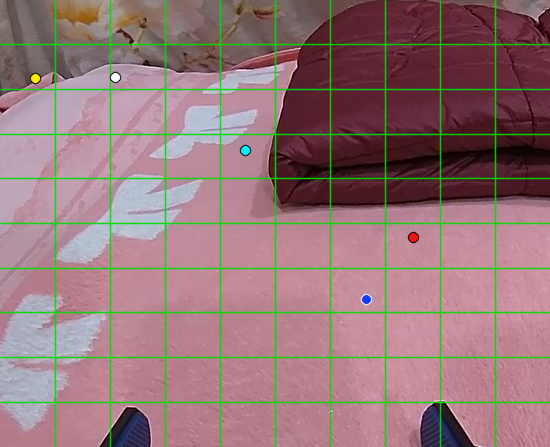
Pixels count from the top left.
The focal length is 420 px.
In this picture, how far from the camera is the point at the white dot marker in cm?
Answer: 56.4
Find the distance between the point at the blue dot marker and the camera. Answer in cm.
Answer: 18.5
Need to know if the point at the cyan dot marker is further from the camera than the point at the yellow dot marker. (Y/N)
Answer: N
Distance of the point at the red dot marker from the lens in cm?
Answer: 21.5
